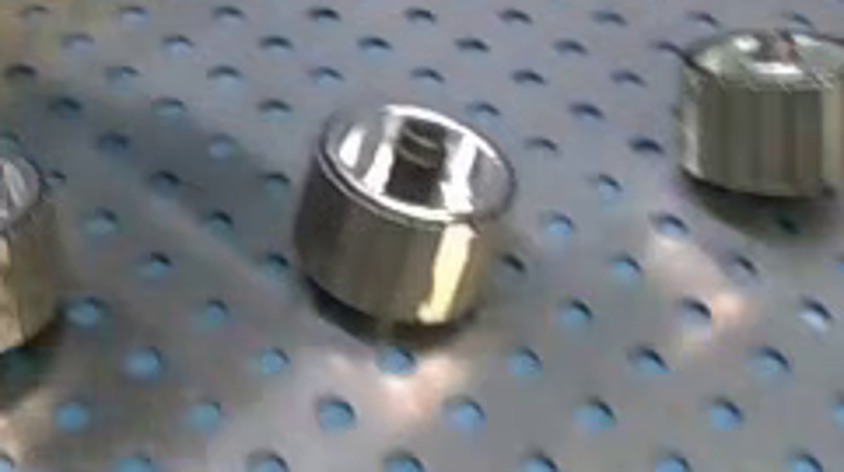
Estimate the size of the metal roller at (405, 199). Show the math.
Physical size ≈ 3.6 cm
Endpoints: (371, 315), (432, 110)
Apparent size = √((432 - 371)² + (315 - 110)²) = 214 px
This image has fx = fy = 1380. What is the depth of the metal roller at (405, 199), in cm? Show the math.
Distance = focal length · physical size / apparent size = 1380 · 3.6 / 214 = 23.2 cm
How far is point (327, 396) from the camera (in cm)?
22.7
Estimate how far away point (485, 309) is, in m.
0.24
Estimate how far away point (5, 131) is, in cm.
27.4
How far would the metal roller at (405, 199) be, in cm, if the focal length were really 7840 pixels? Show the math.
Distance = focal length · physical size / apparent size = 7840 · 3.6 / 214 = 131.9 cm
